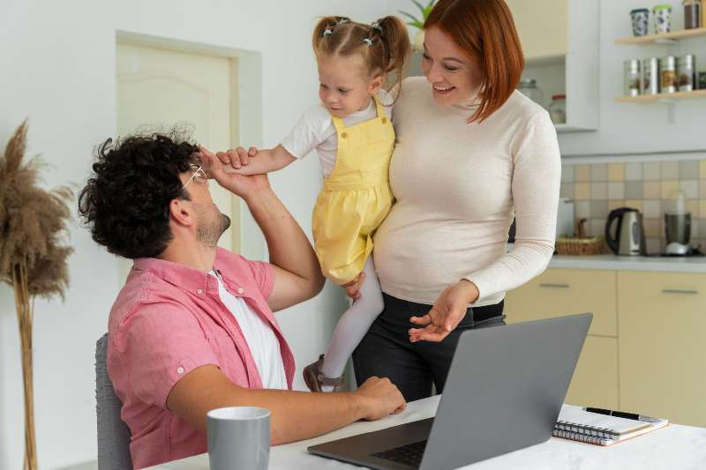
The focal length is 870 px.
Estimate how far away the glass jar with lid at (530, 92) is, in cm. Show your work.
Edge pixels: (519, 85), (543, 101)
Real size across the line of sight: about 13.8 cm
Size in the image = sqrt((543 - 519)^2 + (101 - 85)^2) = 29 px
Distance from the camera = focal length * real size / size in the image = 870 * 13.8 / 29 = 414.0 cm
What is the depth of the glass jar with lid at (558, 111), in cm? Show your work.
Edge pixels: (557, 93), (557, 124)
Real size across the line of sight: about 14.6 cm
Size in the image = 124 - 93 = 31 px
Distance from the camera = focal length * real size / size in the image = 870 * 14.6 / 31 = 409.7 cm
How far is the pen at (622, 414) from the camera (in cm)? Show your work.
Edge pixels: (584, 408), (660, 420)
Real size across the line of sight: about 12.6 cm
Size in the image = sqrt((660 - 584)^2 + (420 - 408)^2) = 77 px
Distance from the camera = focal length * real size / size in the image = 870 * 12.6 / 77 = 142.4 cm
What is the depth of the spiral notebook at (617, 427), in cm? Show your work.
Edge pixels: (560, 409), (668, 424)
Real size across the line of sight: about 16.6 cm
Size in the image = sqrt((668 - 560)^2 + (424 - 409)^2) = 109 px
Distance from the camera = focal length * real size / size in the image = 870 * 16.6 / 109 = 132.5 cm
